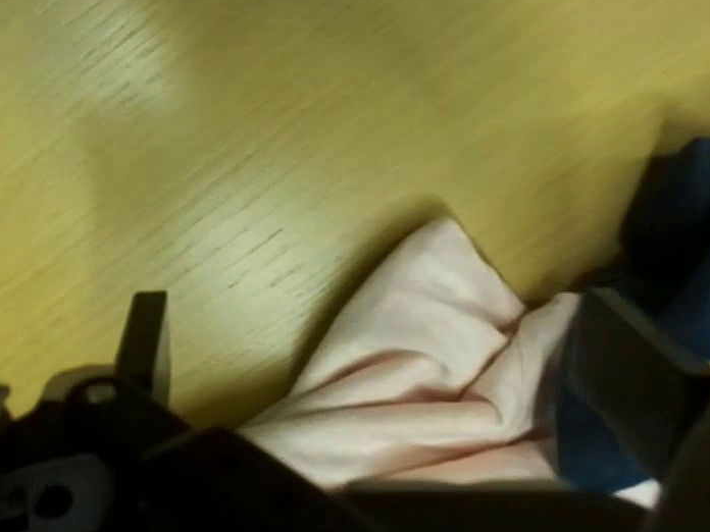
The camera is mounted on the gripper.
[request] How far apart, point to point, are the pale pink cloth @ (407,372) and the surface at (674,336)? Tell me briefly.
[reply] 0.079m or so.
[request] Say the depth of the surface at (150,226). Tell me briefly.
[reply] Somewhere near 0.246m.
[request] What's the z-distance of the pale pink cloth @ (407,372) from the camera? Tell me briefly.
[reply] Looks like 0.255m.
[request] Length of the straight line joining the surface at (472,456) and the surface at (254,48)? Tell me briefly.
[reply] Straight line: 0.153m.
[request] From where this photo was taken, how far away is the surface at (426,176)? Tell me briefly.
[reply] Roughly 0.259m.
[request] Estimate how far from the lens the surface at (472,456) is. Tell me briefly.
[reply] 0.262m or so.
